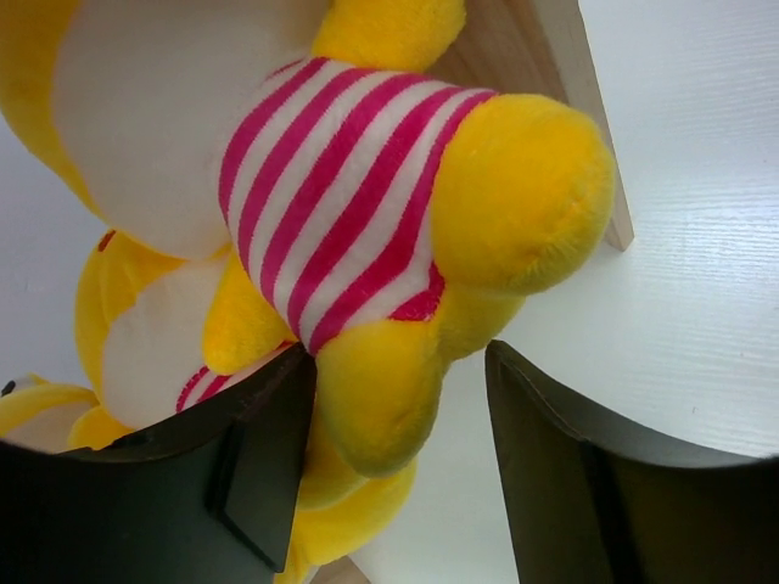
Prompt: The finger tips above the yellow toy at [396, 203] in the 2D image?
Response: no

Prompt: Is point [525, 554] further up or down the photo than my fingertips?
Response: down

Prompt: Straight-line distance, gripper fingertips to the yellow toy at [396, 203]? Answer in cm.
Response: 6.3 cm

